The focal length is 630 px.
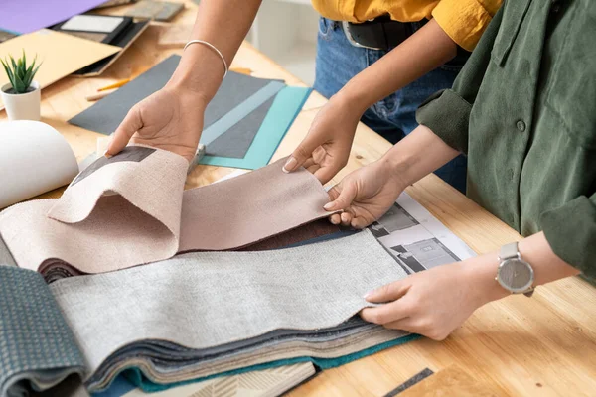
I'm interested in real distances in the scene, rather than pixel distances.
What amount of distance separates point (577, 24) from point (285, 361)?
1.91ft

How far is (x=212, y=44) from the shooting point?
1196mm

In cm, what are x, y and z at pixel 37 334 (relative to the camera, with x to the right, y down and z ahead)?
(-27, 14, 66)

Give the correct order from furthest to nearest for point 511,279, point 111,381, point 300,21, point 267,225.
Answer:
point 300,21 → point 267,225 → point 511,279 → point 111,381

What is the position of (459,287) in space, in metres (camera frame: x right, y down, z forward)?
(0.21, 0.11, 0.80)

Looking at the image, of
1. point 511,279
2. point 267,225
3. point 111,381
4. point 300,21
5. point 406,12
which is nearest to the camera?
point 111,381

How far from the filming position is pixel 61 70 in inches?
57.0

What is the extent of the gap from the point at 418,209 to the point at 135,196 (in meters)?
0.48

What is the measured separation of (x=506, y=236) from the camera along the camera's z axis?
1.00 metres

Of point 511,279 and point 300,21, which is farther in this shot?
point 300,21

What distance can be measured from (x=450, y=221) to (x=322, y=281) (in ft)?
0.98

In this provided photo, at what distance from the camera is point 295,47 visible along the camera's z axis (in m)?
3.33

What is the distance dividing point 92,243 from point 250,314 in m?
0.25

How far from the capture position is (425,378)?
29.5 inches

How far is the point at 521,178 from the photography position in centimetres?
97

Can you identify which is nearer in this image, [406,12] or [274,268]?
[274,268]

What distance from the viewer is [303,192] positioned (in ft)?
3.38

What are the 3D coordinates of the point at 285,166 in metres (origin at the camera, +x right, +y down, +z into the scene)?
(-0.02, -0.05, 1.06)

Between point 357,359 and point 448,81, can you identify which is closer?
point 357,359

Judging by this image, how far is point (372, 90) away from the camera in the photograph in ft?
3.77

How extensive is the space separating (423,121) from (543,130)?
0.23 meters

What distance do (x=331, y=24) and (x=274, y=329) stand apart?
91cm

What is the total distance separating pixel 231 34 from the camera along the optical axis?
1228 millimetres
